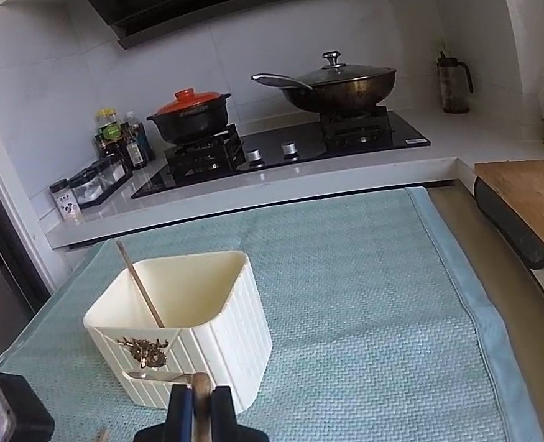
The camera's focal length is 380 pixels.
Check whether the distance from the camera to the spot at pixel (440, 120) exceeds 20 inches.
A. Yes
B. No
A. Yes
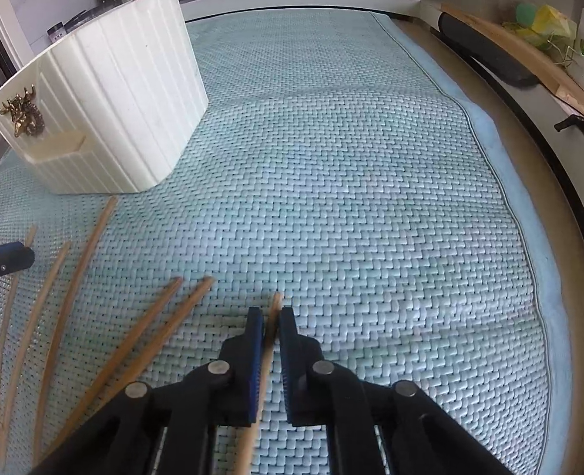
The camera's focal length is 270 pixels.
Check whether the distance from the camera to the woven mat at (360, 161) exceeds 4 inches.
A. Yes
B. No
A. Yes
